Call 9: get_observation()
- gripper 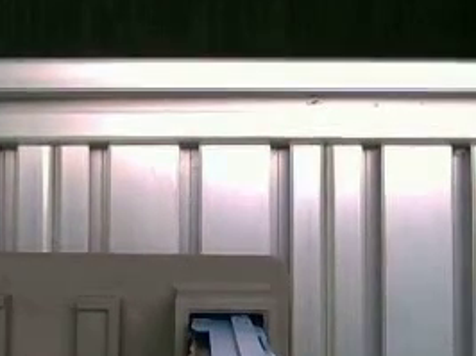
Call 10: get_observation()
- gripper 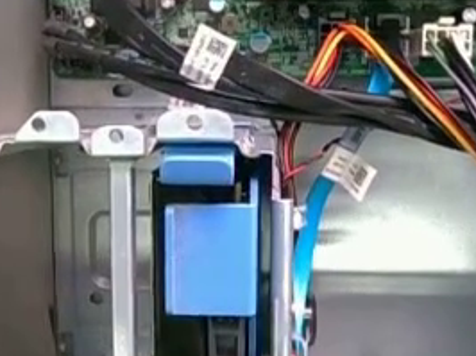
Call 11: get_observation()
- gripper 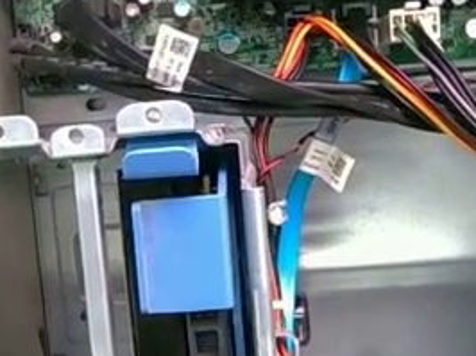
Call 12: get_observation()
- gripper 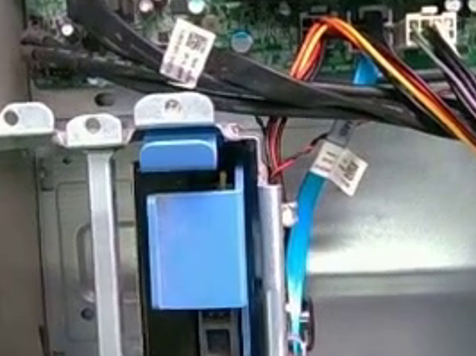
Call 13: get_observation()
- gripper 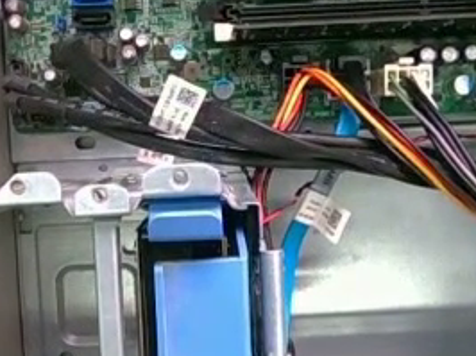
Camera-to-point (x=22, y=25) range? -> ~11.2 inches.
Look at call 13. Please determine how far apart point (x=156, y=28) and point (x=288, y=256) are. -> ~4.3 inches.
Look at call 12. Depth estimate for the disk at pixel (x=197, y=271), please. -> ~6.1 inches.
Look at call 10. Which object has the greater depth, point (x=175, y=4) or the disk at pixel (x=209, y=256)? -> Point (x=175, y=4).
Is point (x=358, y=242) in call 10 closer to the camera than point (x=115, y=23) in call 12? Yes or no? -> No.
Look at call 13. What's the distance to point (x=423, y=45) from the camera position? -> ~11.5 inches.
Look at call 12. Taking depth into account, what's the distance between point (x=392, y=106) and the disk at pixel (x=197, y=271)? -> ~4.5 inches.
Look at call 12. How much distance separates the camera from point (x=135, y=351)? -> ~6.5 inches.
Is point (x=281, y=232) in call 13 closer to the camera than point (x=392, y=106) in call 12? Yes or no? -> No.
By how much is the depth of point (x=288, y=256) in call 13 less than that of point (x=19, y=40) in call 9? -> 33.4 inches.
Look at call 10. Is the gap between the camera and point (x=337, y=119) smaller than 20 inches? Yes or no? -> Yes.
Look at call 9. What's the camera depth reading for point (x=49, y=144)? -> ~12.0 inches.
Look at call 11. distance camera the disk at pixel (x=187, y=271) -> ~6.3 inches.
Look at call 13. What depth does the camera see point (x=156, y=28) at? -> ~11.5 inches.
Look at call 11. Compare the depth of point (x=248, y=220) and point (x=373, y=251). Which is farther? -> Point (x=373, y=251).
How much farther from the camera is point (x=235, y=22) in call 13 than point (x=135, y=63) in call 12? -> 1.6 inches.
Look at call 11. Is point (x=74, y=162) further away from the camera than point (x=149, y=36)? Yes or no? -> No.
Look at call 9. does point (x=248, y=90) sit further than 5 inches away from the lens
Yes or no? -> Yes.
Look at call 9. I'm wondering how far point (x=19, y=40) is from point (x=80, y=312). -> ~35.9 inches.
